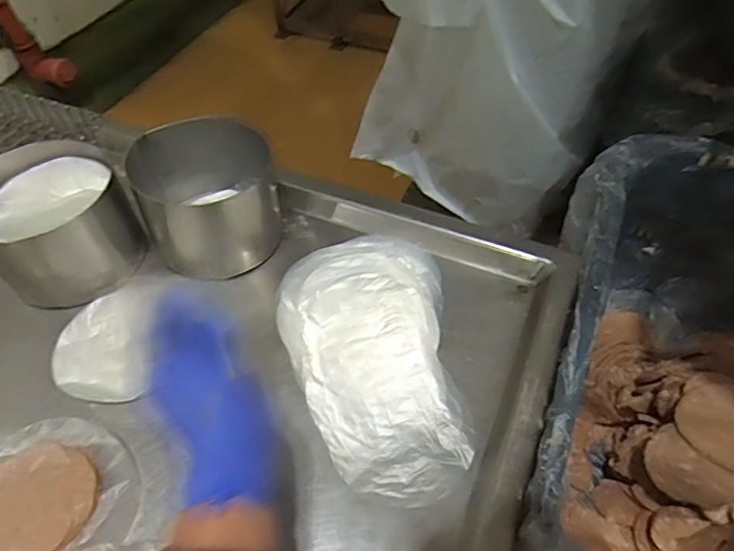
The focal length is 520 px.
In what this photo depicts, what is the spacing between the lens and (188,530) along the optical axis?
280mm

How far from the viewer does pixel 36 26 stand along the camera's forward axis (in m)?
1.949

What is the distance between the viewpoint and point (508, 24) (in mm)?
710

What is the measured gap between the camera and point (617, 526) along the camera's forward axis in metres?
0.571

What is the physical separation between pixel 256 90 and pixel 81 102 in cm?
73.3

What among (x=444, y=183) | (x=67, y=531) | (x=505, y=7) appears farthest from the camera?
(x=444, y=183)

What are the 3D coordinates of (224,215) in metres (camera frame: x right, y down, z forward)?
(-0.144, -0.061, 0.524)

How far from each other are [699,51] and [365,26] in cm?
137.6

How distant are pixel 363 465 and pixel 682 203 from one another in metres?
0.525

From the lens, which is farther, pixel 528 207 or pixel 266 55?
pixel 266 55

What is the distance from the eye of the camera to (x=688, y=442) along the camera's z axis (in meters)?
0.494

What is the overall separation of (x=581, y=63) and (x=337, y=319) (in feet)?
1.651

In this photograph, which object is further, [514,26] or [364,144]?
[364,144]

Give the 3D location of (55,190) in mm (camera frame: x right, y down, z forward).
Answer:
(-322, -88, 538)

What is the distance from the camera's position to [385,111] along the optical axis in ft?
3.231

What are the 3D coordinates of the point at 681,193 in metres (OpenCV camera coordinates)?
(0.395, -0.103, 0.653)

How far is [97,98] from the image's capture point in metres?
2.051

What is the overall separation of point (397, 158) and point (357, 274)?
0.592 m

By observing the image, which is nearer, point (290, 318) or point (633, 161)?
point (290, 318)

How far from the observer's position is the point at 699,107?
0.668 metres

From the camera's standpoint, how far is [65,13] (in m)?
2.031

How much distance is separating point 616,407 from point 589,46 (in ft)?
1.521

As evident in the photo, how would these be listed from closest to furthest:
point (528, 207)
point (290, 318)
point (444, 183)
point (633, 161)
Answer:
point (290, 318) < point (633, 161) < point (528, 207) < point (444, 183)
